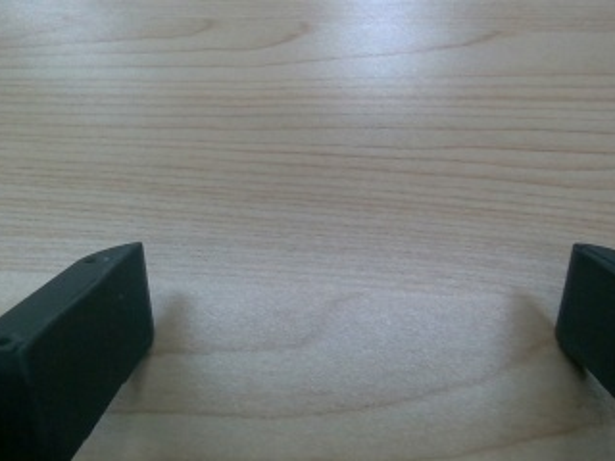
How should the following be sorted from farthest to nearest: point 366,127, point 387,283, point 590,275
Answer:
1. point 366,127
2. point 387,283
3. point 590,275

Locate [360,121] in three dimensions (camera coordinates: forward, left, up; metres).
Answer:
(0.124, -0.016, 0.032)

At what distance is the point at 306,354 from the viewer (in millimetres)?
94

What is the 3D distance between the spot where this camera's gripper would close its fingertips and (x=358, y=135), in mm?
36

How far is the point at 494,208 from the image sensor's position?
0.359ft

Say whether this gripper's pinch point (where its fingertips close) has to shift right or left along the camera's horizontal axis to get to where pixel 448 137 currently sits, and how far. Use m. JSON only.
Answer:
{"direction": "right", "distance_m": 0.029}

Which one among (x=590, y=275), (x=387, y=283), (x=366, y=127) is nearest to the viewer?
(x=590, y=275)

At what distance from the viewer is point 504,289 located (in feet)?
0.326

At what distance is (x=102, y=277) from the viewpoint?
0.229 ft

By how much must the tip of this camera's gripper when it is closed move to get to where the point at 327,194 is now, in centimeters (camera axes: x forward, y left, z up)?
(0.0, 0.6, 1.6)

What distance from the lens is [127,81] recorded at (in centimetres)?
13.4

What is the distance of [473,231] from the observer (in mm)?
107

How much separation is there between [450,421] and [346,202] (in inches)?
2.25

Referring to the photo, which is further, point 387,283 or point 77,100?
point 77,100

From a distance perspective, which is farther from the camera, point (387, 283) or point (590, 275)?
point (387, 283)

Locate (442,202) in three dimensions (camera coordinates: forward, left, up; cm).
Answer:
(11.1, -3.6, 0.7)

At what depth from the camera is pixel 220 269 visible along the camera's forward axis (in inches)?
4.09

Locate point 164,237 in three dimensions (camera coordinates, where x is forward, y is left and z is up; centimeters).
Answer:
(10.9, 3.7, -0.2)

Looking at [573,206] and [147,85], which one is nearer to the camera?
[573,206]

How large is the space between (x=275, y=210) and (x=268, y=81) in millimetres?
47

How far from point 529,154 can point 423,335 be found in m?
0.062

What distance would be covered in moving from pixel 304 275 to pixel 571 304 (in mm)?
57

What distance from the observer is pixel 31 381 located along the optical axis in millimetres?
55

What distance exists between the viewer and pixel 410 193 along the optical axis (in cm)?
11.2

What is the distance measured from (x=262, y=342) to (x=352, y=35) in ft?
0.347

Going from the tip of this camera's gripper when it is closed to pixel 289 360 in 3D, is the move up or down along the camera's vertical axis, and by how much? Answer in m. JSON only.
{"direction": "down", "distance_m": 0.023}

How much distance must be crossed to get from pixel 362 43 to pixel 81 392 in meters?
0.127
